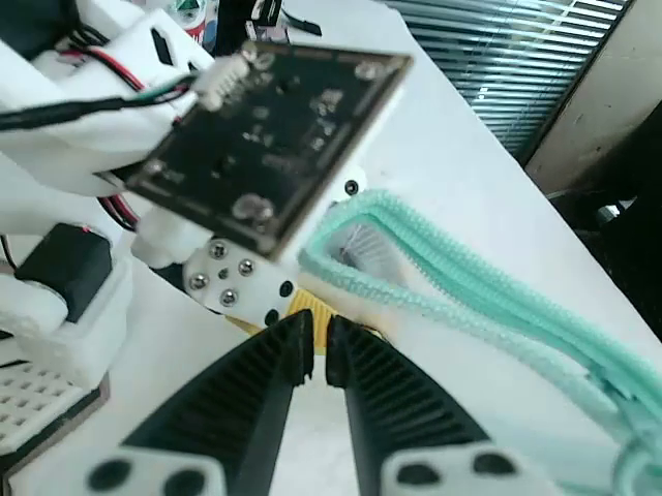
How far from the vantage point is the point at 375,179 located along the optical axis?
0.474 meters

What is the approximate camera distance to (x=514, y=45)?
977 mm

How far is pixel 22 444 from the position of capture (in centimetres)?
25.5

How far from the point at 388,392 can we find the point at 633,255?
0.767 metres

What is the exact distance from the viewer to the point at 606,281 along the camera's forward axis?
1.638ft

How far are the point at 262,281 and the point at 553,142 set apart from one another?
1.198 meters

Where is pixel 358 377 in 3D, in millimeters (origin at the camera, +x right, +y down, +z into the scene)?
(4, 29, 105)

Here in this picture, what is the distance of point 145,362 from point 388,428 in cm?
25.8

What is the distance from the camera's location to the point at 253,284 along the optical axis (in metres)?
0.170

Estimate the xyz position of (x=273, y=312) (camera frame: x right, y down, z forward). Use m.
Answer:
(-0.026, 0.024, 0.177)

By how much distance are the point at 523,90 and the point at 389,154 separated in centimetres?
74.0

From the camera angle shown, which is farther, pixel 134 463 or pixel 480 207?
pixel 480 207

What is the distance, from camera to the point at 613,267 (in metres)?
0.764

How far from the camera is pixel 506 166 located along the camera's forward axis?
563 millimetres

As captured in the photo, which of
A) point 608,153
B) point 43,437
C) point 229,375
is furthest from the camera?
point 608,153

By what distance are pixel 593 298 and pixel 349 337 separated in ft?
1.441

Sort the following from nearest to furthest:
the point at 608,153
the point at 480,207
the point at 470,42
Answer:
1. the point at 480,207
2. the point at 470,42
3. the point at 608,153

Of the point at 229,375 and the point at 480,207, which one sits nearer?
the point at 229,375

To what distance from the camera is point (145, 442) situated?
0.080 meters

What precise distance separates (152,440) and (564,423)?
1.251ft

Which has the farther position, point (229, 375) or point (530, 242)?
point (530, 242)

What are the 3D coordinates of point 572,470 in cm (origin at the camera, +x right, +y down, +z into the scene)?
(17.6, 16.9, 35.6)

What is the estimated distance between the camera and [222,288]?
0.541 ft
